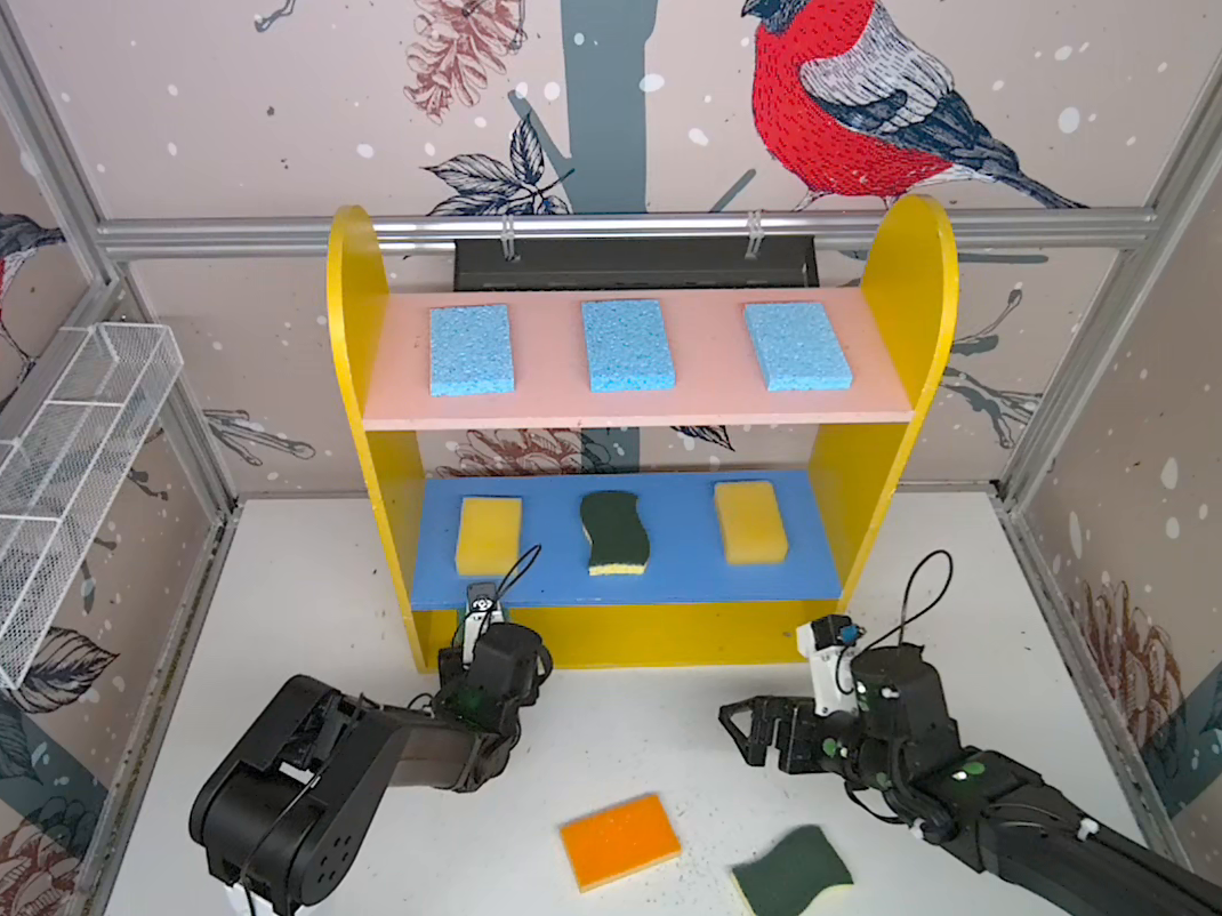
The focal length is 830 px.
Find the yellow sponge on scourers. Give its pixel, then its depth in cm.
(753, 525), 97.5 cm
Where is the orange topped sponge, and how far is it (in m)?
(607, 845), 0.880 m
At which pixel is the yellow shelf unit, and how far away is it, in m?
(579, 569), 0.954 m
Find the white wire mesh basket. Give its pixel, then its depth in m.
(90, 433), 0.869 m
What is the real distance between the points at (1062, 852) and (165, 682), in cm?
101.7
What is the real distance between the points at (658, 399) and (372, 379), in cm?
26.3
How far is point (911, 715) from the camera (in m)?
0.647
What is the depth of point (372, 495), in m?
0.799
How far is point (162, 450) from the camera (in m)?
1.137
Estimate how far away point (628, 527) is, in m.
0.978
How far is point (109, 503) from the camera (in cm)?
80.4
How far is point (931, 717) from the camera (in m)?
0.654
